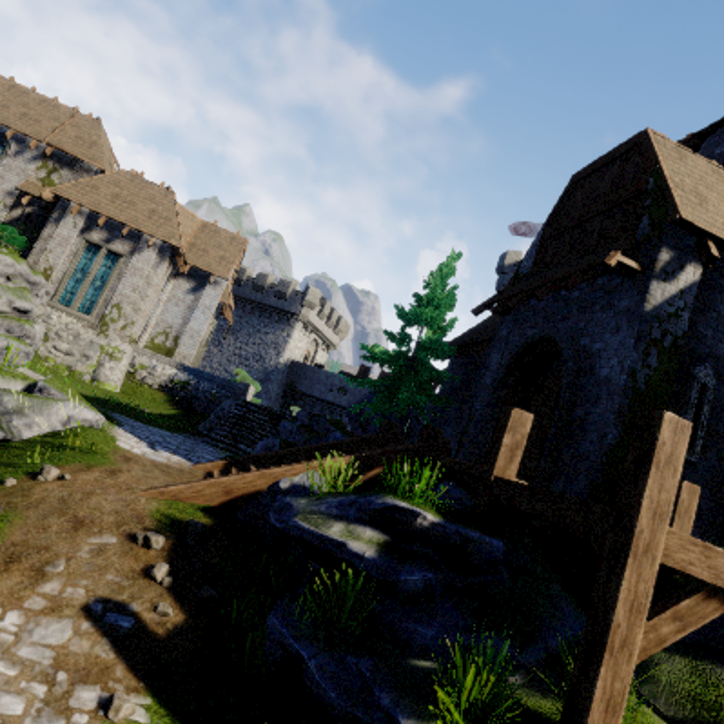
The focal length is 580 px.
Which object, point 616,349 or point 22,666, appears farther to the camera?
point 616,349

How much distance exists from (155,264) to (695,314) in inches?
986

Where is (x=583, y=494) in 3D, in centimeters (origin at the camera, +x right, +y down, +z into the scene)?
(397, 231, 1081)

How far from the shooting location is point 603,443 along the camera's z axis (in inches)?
425

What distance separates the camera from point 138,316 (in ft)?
95.2

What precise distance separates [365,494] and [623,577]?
3.61 m

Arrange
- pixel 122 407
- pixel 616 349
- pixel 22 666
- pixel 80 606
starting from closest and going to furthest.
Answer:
pixel 22 666 < pixel 80 606 < pixel 616 349 < pixel 122 407

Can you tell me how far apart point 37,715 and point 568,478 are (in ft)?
29.5

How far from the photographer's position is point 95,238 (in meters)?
28.7

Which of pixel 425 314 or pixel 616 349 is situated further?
pixel 425 314

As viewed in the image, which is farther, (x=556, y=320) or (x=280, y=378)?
(x=280, y=378)

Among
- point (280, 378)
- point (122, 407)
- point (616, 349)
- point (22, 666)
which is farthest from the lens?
point (280, 378)

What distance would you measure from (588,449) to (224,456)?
437 inches

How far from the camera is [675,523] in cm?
919

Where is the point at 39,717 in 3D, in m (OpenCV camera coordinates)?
(-3.21, 3.48, 6.10)

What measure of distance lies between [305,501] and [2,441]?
7105 millimetres

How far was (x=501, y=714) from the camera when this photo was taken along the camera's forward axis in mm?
5585

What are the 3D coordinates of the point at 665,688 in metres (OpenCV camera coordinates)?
(3.58, 3.80, 7.37)

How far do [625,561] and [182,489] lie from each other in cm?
734

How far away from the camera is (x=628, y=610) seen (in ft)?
18.2

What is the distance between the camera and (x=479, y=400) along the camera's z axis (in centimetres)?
1652

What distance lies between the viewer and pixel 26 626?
23.3ft

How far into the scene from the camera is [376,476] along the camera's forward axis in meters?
11.2
